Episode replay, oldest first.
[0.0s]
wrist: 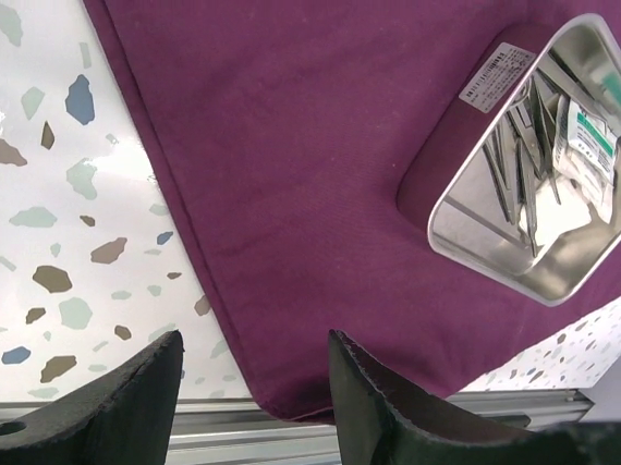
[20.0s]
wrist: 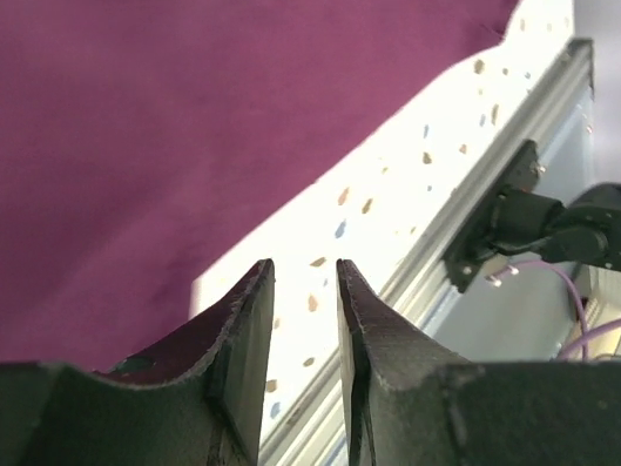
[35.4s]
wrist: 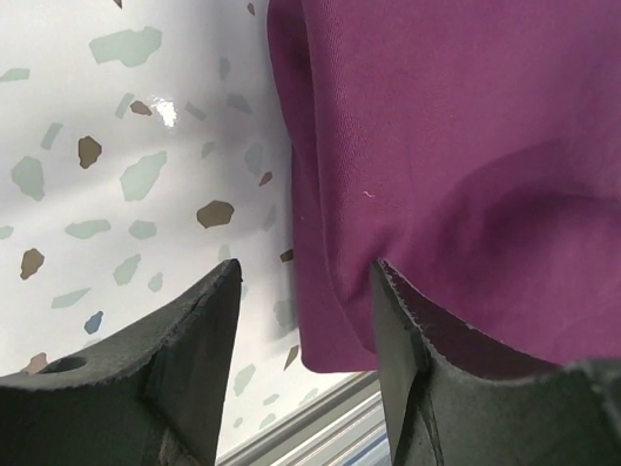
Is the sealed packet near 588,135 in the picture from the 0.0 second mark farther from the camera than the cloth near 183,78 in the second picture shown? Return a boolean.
True

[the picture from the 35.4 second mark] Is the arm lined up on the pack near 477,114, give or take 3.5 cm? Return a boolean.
False

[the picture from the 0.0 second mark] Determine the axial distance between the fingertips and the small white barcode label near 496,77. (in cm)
17.4 cm.

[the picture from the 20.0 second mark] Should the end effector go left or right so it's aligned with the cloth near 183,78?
Left.

